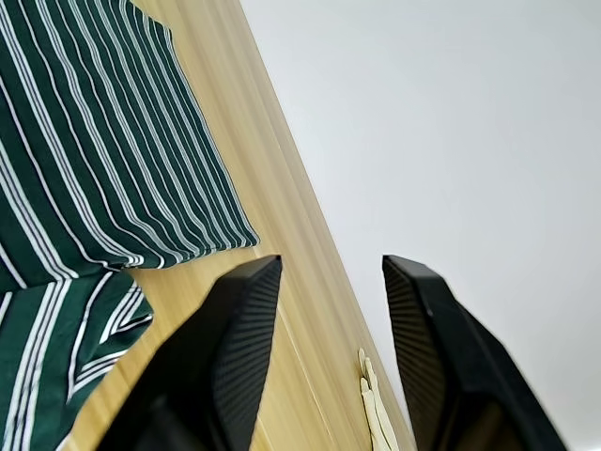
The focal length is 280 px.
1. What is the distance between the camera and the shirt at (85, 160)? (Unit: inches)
Around 7 inches.
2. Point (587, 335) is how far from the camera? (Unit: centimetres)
That's 61 centimetres.
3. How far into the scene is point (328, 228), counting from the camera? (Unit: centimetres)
Depth: 70 centimetres.
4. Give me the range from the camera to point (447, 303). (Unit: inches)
3 inches.
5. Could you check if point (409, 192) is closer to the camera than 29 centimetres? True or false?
false
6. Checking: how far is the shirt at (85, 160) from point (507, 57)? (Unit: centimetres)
About 72 centimetres apart.
